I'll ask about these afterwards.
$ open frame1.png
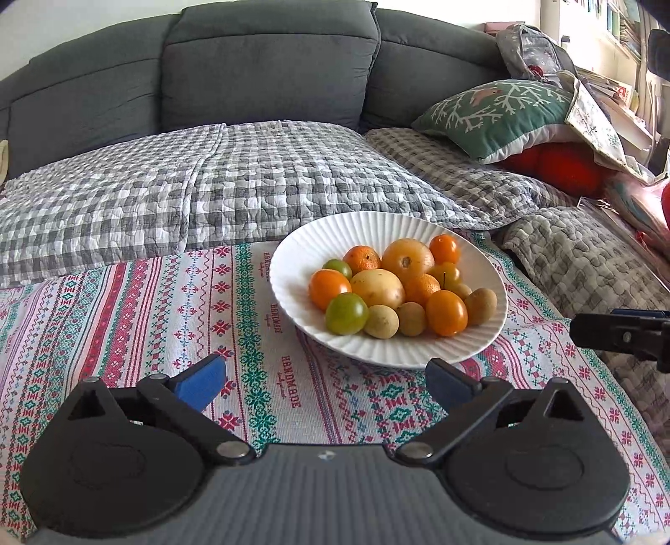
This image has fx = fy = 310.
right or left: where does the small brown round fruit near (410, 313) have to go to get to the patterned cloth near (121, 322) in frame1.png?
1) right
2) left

2

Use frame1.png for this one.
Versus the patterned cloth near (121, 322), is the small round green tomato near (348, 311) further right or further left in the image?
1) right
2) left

1

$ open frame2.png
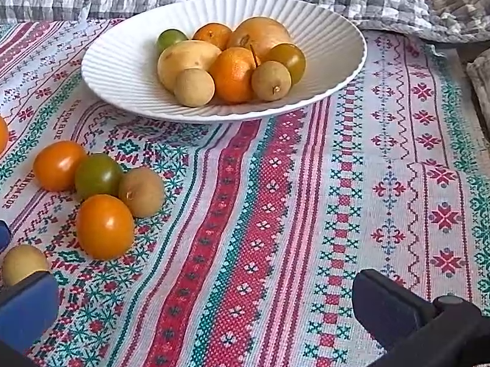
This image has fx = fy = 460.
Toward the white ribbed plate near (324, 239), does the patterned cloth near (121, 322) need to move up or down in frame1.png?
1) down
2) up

2

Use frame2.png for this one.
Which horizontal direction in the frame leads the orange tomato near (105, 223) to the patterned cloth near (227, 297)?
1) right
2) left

1

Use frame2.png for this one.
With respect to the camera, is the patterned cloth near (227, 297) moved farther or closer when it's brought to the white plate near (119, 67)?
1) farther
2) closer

1

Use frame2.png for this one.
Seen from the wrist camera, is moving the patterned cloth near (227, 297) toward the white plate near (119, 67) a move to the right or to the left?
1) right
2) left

2

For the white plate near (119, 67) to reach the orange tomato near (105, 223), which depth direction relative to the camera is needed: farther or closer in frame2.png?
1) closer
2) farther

1

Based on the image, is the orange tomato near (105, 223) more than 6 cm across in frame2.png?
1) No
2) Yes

1

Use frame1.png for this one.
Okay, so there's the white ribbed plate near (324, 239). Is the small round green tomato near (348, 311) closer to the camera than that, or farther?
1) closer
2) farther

1

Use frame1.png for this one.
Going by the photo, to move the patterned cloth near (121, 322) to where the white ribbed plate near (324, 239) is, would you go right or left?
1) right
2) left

1

